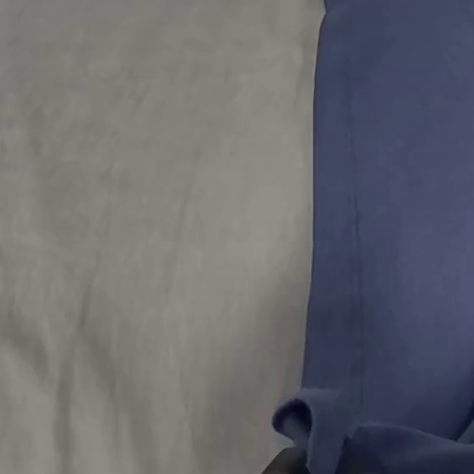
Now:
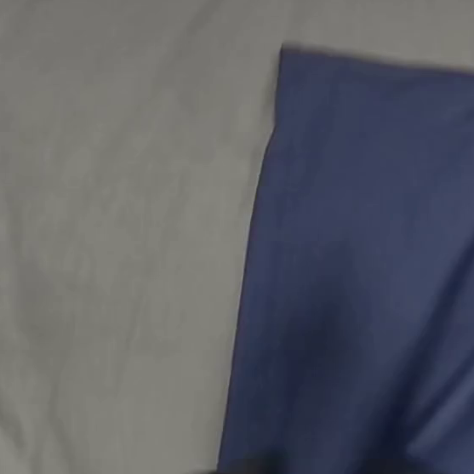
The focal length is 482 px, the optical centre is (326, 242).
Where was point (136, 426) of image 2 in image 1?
[195, 328]
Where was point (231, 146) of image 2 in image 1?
[277, 33]
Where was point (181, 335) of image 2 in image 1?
[244, 217]
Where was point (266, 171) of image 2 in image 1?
[321, 52]
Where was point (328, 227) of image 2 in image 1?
[401, 101]
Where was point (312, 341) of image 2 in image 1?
[405, 214]
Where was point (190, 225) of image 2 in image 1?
[241, 105]
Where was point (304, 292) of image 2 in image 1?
[386, 163]
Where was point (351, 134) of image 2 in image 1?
[406, 18]
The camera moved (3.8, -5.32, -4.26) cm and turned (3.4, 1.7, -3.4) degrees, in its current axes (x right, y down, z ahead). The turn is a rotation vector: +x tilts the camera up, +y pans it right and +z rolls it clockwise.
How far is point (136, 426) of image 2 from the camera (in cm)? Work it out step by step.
In image 1: (195, 328)
Lens distortion: too large to triangulate
Depth ~ 22.5 cm
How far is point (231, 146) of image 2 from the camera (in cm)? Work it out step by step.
In image 1: (277, 33)
Lens distortion: too large to triangulate
Depth ~ 35.8 cm
